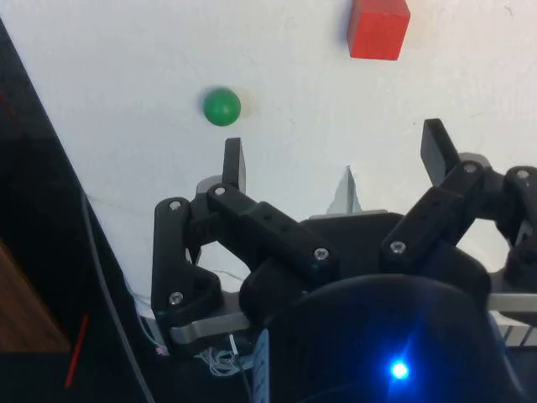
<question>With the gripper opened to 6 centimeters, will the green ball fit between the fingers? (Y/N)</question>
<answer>Y</answer>
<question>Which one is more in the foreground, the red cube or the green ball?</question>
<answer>the red cube</answer>
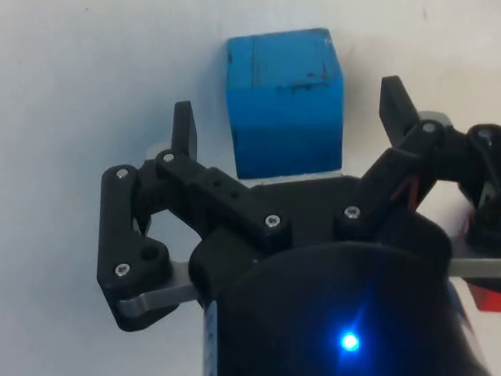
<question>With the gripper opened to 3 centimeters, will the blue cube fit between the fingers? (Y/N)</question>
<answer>N</answer>
